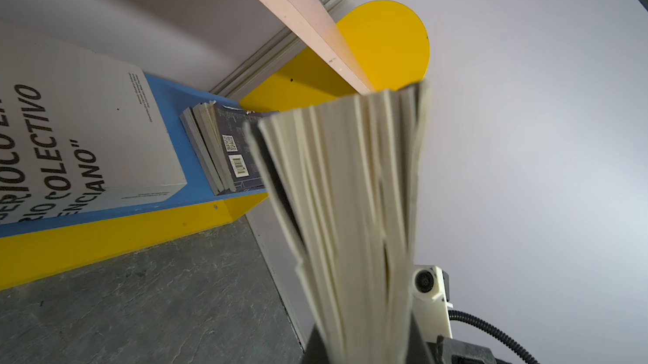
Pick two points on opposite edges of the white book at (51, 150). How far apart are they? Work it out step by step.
Physical span ≈ 15.7 cm
Edge pixels: (34, 33), (61, 215)
Span in the image = √((61 - 34)² + (215 - 33)²) = 184 px
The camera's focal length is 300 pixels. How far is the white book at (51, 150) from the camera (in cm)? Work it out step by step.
Depth = focal length · physical span / span in the image = 300 · 15.7 / 184 = 25.6 cm
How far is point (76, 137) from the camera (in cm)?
25.6
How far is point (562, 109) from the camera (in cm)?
61.1
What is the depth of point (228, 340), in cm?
48.5
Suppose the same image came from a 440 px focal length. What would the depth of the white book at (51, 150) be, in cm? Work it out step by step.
Depth = focal length · physical span / span in the image = 440 · 15.7 / 184 = 37.5 cm
